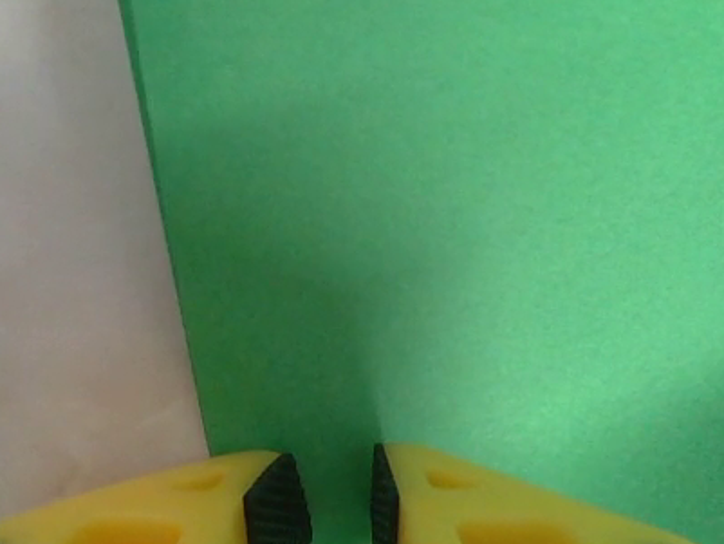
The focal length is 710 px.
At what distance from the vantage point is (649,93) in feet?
0.31

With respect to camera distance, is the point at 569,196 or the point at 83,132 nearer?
the point at 83,132

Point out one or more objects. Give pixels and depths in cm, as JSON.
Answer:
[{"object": "sheet", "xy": [508, 138], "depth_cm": 8.9}]

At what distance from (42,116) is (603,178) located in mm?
70

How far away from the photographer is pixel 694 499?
11.5cm

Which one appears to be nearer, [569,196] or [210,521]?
[210,521]

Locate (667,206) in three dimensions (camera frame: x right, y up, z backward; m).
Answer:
(0.042, 0.009, -0.100)

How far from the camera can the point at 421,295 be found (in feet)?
0.29

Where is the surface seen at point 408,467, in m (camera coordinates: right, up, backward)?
(0.005, -0.022, -0.083)

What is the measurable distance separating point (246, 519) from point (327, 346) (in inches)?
0.85

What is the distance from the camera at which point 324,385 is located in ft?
0.29

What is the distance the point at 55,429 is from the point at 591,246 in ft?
0.23

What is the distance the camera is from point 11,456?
77 millimetres

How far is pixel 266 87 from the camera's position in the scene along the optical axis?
7.6cm

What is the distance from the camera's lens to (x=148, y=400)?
0.267ft

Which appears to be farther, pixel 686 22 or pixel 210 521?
pixel 686 22

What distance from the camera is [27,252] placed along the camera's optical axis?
7.3 cm

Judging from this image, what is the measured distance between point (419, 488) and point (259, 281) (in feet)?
0.09
